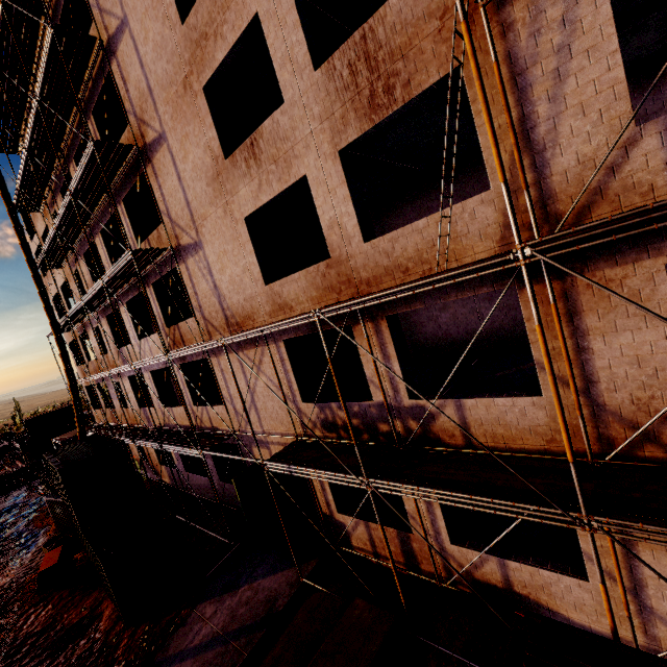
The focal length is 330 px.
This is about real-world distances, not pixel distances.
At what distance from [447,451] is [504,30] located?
797 centimetres

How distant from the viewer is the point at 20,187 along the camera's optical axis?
19.1 meters

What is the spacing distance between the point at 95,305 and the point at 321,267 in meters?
17.6

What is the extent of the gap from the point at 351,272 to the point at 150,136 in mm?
10267

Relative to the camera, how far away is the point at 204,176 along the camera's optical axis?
1112 centimetres

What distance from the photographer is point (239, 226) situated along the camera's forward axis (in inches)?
420

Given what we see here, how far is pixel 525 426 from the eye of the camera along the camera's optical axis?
6.72m

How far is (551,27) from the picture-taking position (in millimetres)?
4988

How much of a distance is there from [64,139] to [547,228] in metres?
23.4

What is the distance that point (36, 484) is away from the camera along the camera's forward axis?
32.1m

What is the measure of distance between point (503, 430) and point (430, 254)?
4015 millimetres

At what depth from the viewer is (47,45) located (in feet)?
39.7

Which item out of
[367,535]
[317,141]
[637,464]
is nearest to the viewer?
[637,464]

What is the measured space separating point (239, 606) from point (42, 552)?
50.8 feet

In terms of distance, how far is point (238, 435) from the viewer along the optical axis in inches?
563

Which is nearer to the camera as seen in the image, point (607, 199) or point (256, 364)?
point (607, 199)

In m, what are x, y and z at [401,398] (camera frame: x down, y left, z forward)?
(1.65, -1.73, 8.45)

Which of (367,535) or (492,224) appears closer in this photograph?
(492,224)

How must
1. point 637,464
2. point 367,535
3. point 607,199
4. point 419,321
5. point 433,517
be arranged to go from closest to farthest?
point 607,199 → point 637,464 → point 433,517 → point 367,535 → point 419,321

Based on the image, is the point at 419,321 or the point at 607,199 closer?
the point at 607,199

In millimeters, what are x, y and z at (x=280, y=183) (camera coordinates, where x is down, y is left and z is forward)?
(-4088, 1439, 9117)

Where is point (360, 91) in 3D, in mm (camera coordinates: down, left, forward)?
(-5134, -563, 7066)

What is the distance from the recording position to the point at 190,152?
37.0ft
